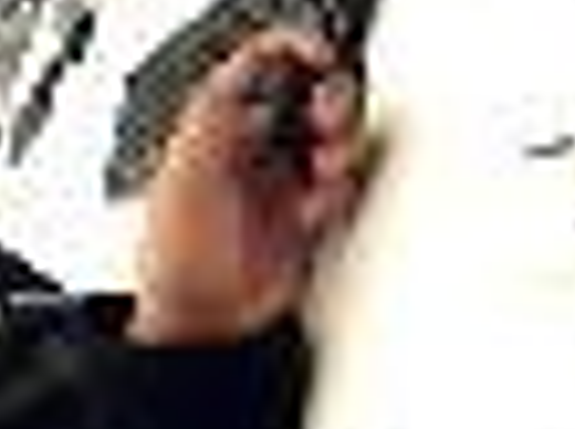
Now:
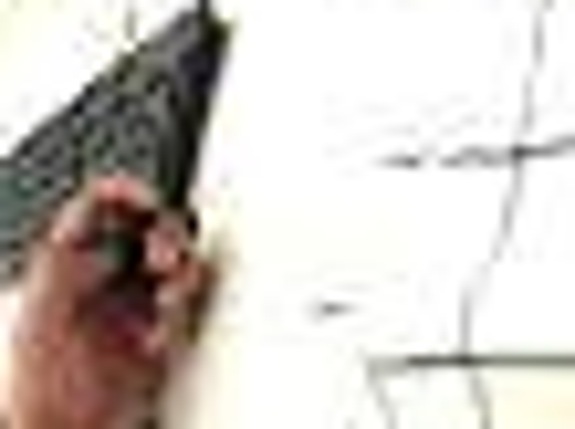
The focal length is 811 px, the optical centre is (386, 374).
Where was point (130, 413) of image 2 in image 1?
[279, 288]
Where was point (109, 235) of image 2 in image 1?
[272, 89]
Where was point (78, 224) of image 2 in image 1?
[239, 77]
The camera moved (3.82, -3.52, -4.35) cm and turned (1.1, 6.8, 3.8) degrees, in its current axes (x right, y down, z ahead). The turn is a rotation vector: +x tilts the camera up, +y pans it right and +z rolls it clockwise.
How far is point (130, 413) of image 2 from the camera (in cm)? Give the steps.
Match in image 1: (279, 288)
Lens distortion: too large to triangulate
Estimated depth ≈ 36.8 cm
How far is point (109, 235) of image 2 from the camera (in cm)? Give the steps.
Match in image 1: (272, 89)
Lens distortion: too large to triangulate
Estimated depth ≈ 36.1 cm
